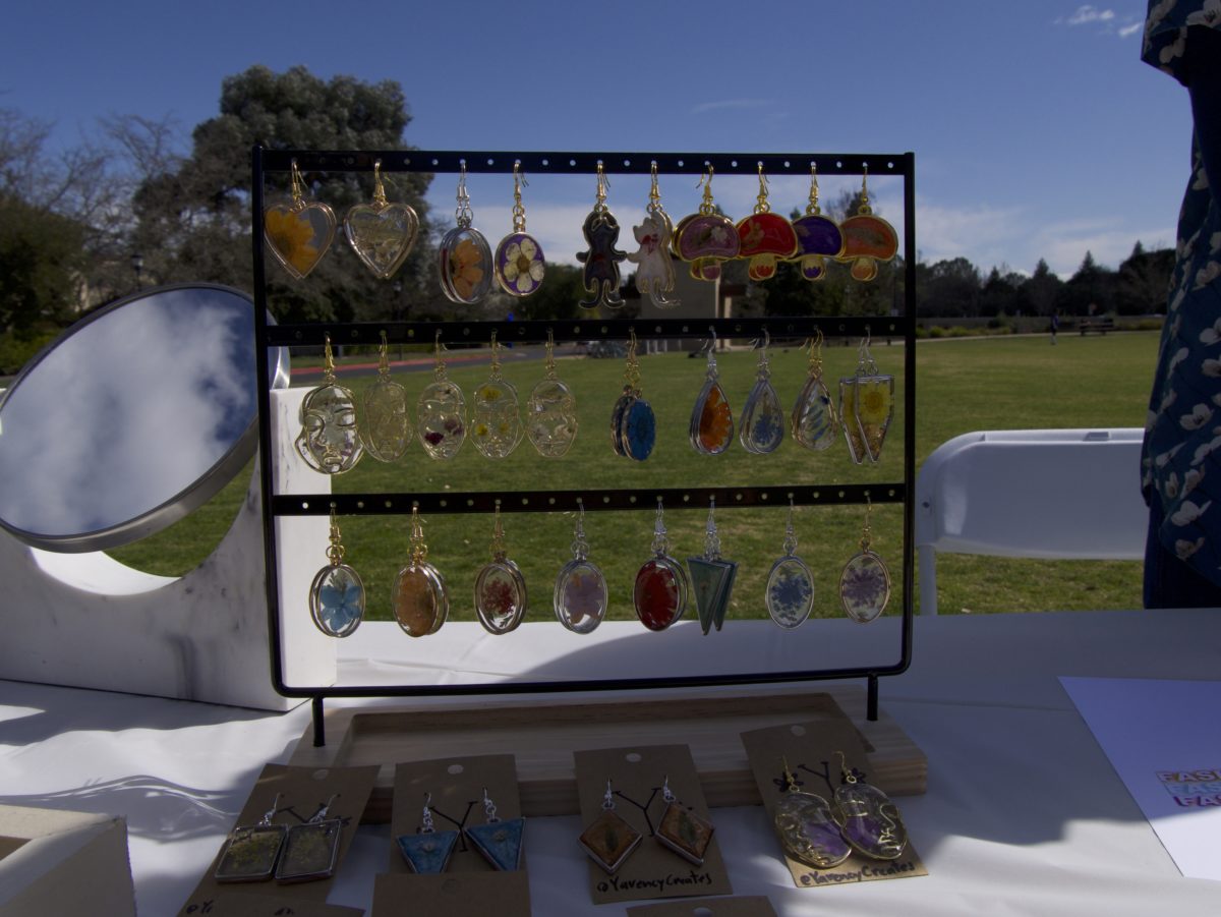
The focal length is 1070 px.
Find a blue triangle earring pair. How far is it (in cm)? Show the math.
Position in the image: (478, 837)
Edges: (398, 847), (524, 836)
Span in pixels = sqrt((524 - 398)^2 + (847 - 836)^2) = 126 px
Actual span ≈ 4.6 cm
Distance = focal length * actual span / span in pixels = 1070 * 4.6 / 126 = 39.1 cm
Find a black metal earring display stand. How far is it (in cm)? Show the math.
Position in the image: (579, 332)
Edges: (262, 386), (911, 405)
Span in pixels = sqrt((911 - 262)^2 + (405 - 386)^2) = 649 px
Actual span ≈ 27.8 cm
Distance = focal length * actual span / span in pixels = 1070 * 27.8 / 649 = 45.8 cm
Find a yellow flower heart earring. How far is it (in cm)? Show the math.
Position in the image: (298, 230)
Edges: (294, 159), (299, 279)
Span in pixels = sqrt((299 - 294)^2 + (279 - 159)^2) = 120 px
Actual span ≈ 4.9 cm
Distance = focal length * actual span / span in pixels = 1070 * 4.9 / 120 = 43.7 cm
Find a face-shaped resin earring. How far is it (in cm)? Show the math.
Position in the image: (329, 423)
Edges: (326, 335), (331, 474)
Span in pixels = sqrt((331 - 326)^2 + (474 - 335)^2) = 139 px
Actual span ≈ 5.8 cm
Distance = focal length * actual span / span in pixels = 1070 * 5.8 / 139 = 44.6 cm
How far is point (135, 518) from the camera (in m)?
0.482
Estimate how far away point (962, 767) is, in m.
0.449
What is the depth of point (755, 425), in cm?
46.3
